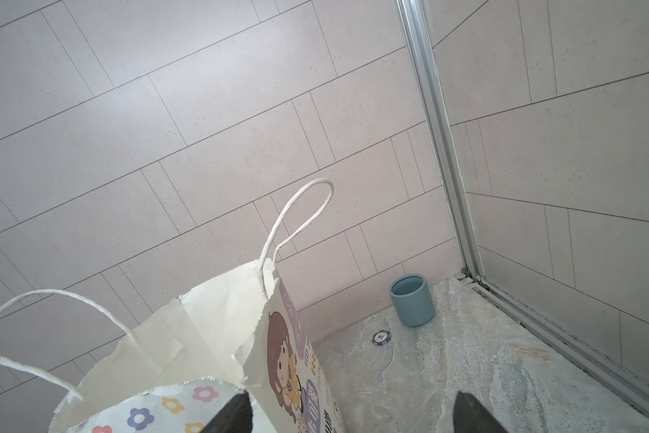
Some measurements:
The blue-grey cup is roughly 71 mm across.
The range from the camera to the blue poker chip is 554 mm.
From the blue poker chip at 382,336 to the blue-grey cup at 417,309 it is 91 mm.
